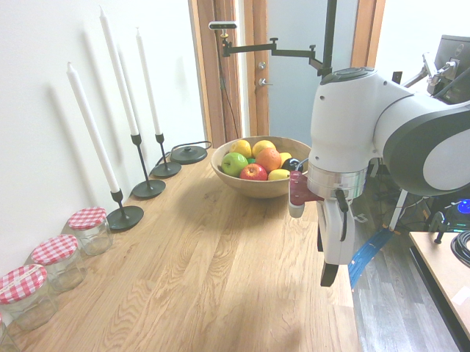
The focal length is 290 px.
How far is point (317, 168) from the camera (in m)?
0.426
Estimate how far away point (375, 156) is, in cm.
41.8
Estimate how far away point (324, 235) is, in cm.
43.2
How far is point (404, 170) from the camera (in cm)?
32.4
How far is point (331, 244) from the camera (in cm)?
40.0
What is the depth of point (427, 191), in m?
0.325
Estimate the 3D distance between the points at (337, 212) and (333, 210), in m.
0.007
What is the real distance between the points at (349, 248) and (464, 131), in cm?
19.4
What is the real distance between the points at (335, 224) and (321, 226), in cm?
8.4
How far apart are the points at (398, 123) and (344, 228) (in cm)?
14.5
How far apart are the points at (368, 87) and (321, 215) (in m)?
0.214
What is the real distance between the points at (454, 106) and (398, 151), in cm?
7.2
